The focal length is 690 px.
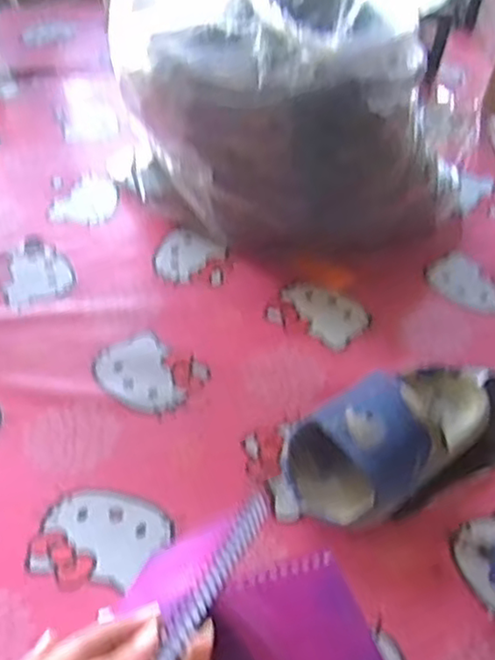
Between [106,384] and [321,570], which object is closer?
[321,570]

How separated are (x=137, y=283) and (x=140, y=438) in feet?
0.564

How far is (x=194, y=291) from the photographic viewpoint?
0.615 meters

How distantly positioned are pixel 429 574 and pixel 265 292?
27.9 centimetres

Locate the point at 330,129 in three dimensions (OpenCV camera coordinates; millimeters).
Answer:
(67, -162, 576)

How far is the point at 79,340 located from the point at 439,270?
34.0 centimetres

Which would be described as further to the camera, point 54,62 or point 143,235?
point 54,62

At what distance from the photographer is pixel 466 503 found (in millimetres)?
482

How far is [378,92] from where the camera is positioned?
57.1cm

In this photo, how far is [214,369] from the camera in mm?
547

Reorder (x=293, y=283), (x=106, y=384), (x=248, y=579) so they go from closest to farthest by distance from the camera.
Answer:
(x=248, y=579) < (x=106, y=384) < (x=293, y=283)

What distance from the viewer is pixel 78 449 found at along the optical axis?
481mm

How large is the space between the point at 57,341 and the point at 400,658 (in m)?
0.341

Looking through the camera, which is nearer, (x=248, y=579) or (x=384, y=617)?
(x=248, y=579)

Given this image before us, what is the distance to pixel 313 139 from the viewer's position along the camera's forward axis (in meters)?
0.574

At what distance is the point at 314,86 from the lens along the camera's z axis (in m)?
0.546

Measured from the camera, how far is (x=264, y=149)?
0.567 metres

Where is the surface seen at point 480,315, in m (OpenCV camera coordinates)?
(0.208, -0.012, 0.634)

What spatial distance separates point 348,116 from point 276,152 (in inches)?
2.59

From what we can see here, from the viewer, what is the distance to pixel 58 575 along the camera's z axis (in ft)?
1.356

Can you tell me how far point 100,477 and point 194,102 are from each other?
314 millimetres

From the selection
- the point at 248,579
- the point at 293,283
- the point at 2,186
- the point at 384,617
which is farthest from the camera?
the point at 2,186

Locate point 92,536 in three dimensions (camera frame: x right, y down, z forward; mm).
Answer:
(-99, 132, 434)
